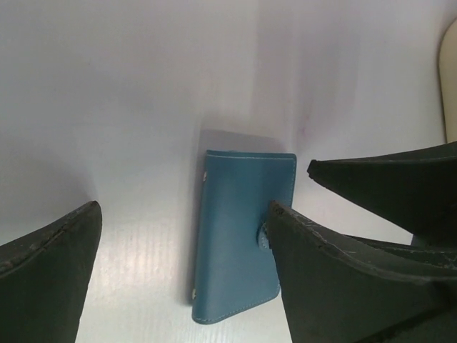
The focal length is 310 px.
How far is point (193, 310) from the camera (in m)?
0.186
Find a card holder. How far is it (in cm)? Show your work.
Pixel: (248, 178)
Edges: (236, 314), (251, 153)
Span in pixels = √((251 − 236)² + (314 − 153)²) = 162 px
Physical span ≈ 10.4 cm
Distance = focal length × physical span / span in pixels = 310 × 10.4 / 162 = 19.9 cm
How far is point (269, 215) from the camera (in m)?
0.149
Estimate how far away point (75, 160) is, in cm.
14.4
